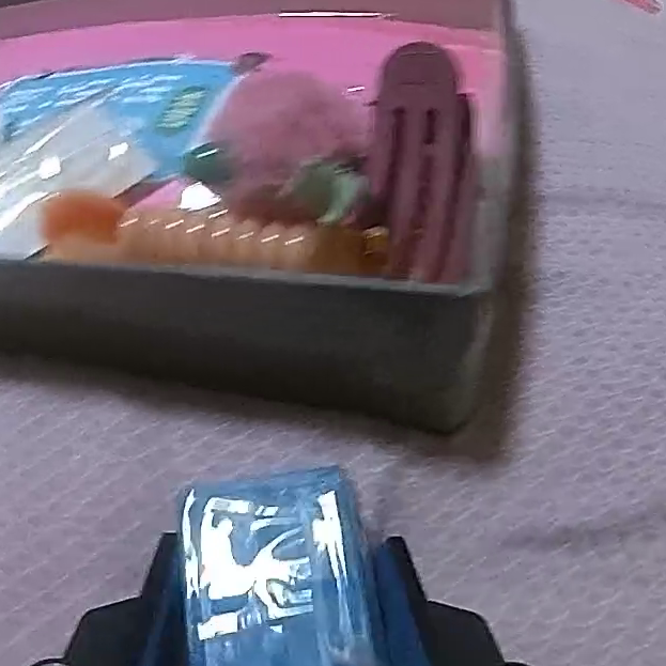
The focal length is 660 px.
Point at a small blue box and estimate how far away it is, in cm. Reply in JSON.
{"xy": [276, 602], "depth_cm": 10.0}
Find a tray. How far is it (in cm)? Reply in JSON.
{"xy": [117, 324], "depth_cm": 13.6}
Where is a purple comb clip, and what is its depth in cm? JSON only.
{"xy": [420, 163], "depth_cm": 16.6}
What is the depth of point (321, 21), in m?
0.269
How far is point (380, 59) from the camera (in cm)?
24.0
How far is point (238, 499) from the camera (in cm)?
11.2
